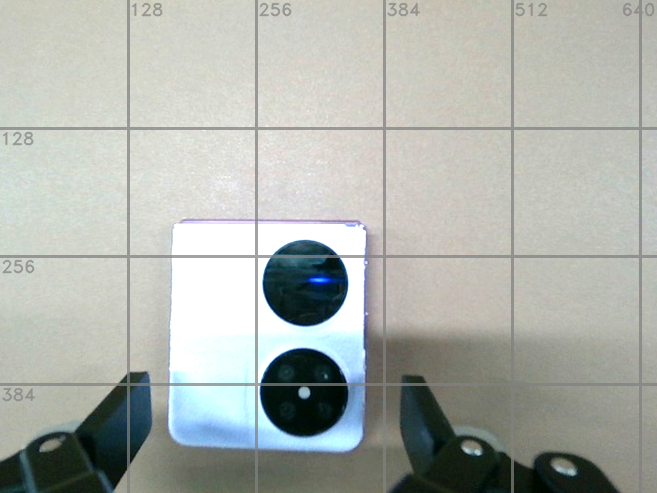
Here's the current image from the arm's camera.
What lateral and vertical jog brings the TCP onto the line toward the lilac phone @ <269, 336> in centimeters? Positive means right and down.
(-0.3, -2.4)
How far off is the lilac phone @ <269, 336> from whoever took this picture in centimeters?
15.0
